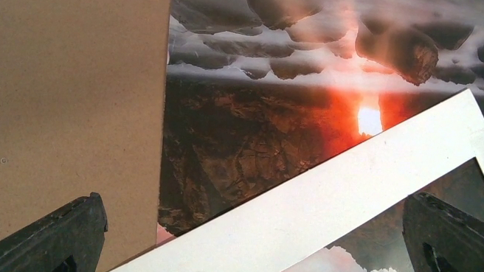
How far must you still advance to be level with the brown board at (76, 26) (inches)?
5.1 inches

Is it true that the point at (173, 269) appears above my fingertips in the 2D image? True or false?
False

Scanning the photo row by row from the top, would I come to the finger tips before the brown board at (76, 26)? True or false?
False

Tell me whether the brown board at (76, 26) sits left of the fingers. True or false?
True

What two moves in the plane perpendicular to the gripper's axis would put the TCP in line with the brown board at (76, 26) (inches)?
Left 4.4 inches and up 1.0 inches

